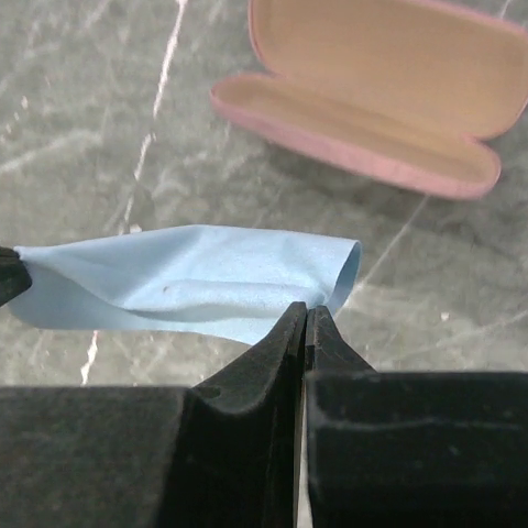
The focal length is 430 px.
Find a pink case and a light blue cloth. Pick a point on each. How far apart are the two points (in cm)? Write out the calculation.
Pink case: pixel (387, 90), depth ~ 25.3 cm
Light blue cloth: pixel (219, 281), depth ~ 17.1 cm
Gap across the image ~ 13.3 cm
Depth gap = 25.3 - 17.1 = 8.2 cm
Distance = sqrt(gap across the image**2 + depth gap**2) = sqrt(13.3**2 + 8.2**2) = 15.6 cm
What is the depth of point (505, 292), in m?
0.243
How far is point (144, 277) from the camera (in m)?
0.175
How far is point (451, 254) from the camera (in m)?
0.249
